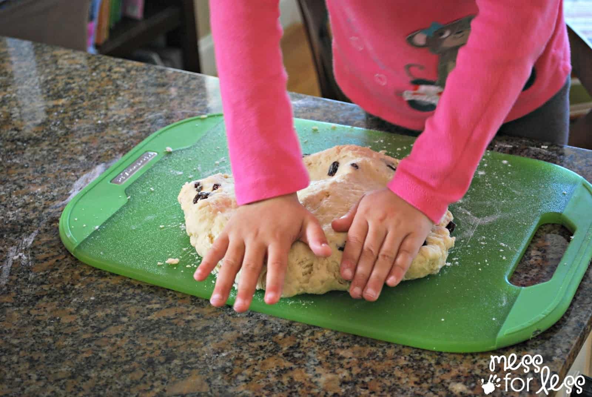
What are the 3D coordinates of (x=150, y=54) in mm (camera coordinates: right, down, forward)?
(-590, -580, 2619)

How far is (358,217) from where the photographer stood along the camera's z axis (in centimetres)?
81

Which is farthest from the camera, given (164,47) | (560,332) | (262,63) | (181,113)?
(164,47)

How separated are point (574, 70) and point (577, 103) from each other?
1226 mm

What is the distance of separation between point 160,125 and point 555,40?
704 millimetres

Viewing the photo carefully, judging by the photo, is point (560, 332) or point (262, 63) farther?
point (262, 63)

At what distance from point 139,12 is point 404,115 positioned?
1704 mm

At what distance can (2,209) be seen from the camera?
3.24ft

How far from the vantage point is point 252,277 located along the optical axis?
748 millimetres

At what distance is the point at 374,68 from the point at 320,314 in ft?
1.78

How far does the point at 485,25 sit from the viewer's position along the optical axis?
2.64 ft

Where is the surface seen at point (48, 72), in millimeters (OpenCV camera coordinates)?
(-525, -266, 1374)

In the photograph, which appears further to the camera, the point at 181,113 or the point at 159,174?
the point at 181,113

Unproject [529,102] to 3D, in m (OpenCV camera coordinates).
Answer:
(0.40, -0.16, 1.12)

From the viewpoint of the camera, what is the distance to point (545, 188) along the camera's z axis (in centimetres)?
96

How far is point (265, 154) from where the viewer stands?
84 centimetres

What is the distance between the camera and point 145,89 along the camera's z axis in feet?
4.32

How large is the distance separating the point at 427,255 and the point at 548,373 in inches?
7.5

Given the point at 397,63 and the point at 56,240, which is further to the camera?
the point at 397,63

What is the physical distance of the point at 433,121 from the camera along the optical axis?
2.74ft

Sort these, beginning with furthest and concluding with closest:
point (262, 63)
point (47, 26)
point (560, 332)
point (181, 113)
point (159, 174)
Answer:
point (47, 26)
point (181, 113)
point (159, 174)
point (262, 63)
point (560, 332)

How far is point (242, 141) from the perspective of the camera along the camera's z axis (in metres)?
0.85

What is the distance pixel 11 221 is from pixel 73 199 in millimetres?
92
